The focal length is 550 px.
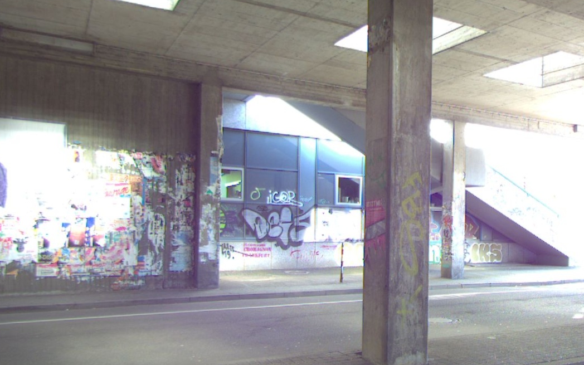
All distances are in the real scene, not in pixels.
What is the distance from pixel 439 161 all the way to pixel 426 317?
8300mm

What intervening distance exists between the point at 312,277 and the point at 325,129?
5.01 meters

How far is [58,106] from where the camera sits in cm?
1209

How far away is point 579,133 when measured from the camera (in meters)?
17.5

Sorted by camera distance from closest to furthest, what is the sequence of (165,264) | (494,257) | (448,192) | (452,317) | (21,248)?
(452,317), (21,248), (165,264), (448,192), (494,257)

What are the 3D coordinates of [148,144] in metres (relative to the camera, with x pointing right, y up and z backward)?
(-3.01, 0.77, -12.64)

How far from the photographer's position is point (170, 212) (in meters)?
12.7

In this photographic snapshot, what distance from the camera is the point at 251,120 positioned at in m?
17.1

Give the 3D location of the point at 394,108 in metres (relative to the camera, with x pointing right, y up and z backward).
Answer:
(0.98, 0.68, -5.21)

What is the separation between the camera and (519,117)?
54.4 feet

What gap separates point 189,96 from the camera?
1307cm

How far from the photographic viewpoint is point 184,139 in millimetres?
12937

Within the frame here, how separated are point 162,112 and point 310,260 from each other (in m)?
7.04

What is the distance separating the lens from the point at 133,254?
40.8 ft

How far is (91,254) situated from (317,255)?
752cm

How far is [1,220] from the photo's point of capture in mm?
11611

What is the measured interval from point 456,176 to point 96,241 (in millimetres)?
9439

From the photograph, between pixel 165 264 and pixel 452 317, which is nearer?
pixel 452 317

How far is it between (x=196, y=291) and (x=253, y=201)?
5694 mm

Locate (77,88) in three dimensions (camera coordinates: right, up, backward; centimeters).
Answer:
(-424, 179, -1222)

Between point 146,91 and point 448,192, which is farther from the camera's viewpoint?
point 448,192

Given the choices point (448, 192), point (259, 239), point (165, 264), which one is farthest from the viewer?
point (259, 239)

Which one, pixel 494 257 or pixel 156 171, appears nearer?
pixel 156 171
